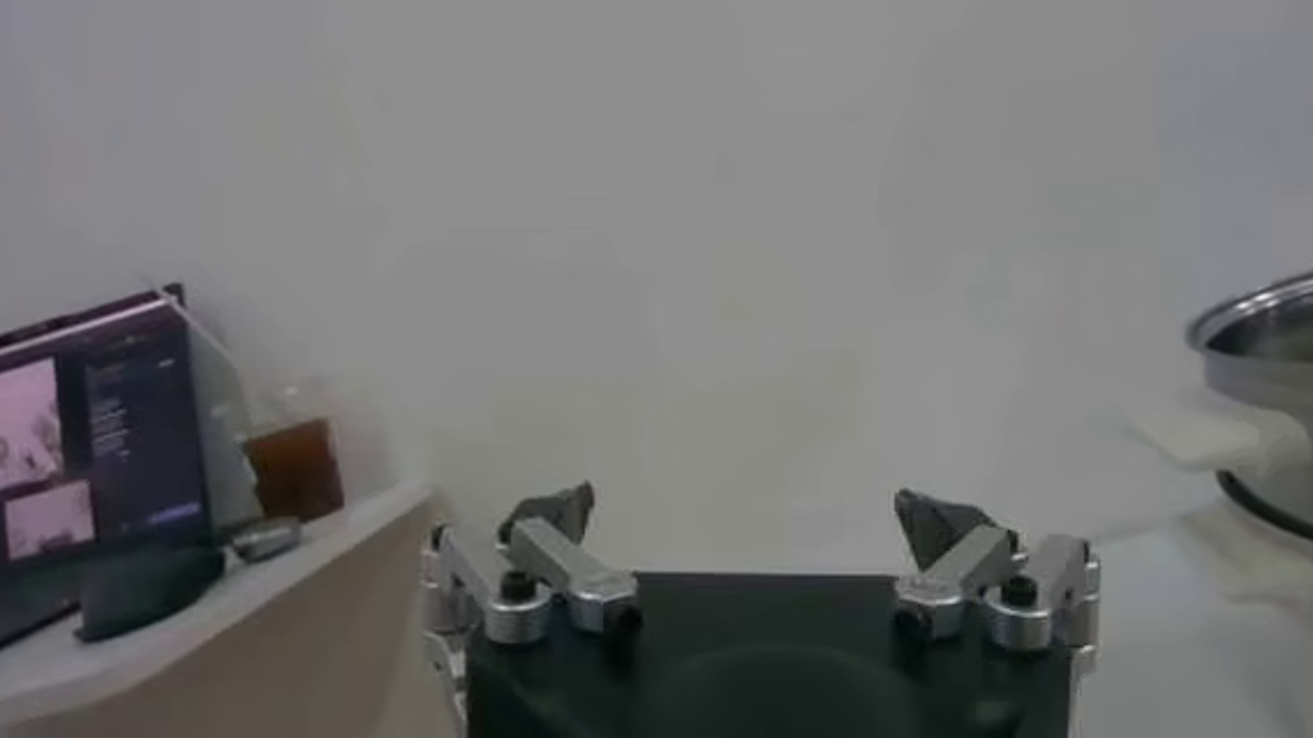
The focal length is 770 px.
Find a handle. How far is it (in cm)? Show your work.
Position in the image: (1205, 431)
Opposite edges: (1131, 430), (1304, 430)
Span in the image = 1304 - 1131 = 173 px
Physical span: about 6.7 cm
Depth = focal length * physical span / span in the image = 770 * 6.7 / 173 = 29.8 cm
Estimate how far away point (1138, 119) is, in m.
0.614
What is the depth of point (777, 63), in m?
0.645
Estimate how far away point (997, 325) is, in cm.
64.3
